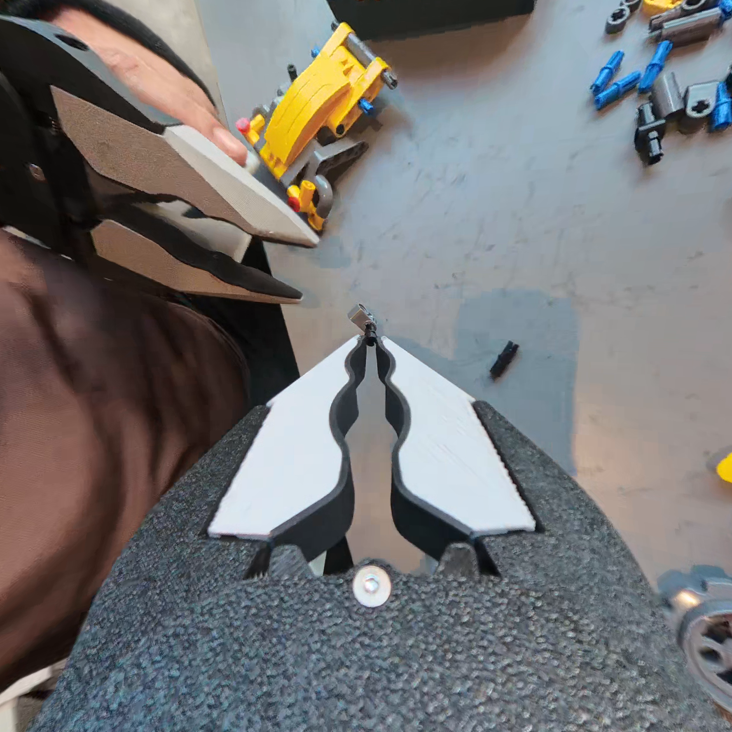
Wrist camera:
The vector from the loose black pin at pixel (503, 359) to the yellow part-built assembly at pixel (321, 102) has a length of 0.16 m.
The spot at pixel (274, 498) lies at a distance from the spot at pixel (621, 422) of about 0.13 m.
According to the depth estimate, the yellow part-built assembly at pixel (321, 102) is 0.17 m from the camera.
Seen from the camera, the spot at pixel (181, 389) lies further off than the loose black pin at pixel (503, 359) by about 0.16 m.
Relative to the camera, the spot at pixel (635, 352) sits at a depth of 0.12 m.
